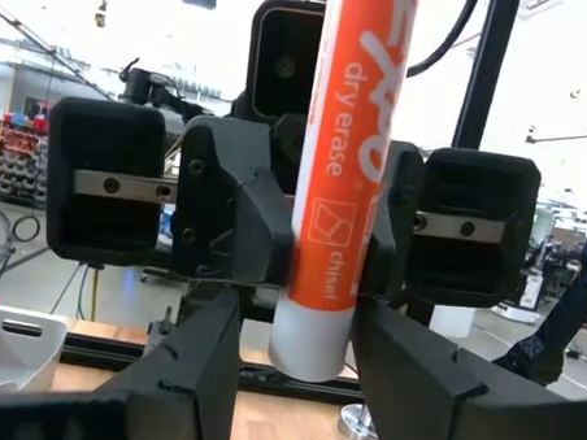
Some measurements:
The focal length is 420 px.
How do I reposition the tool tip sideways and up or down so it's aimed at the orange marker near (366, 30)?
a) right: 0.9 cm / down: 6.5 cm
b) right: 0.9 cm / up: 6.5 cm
b)
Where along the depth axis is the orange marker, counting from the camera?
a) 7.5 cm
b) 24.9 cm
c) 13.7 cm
a)
